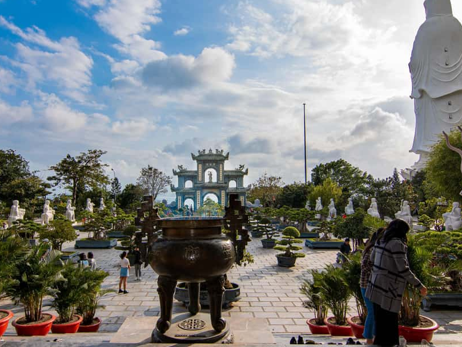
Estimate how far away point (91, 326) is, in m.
5.602
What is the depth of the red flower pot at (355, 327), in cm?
466.4
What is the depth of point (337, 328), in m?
4.977
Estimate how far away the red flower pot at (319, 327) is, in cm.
541.4
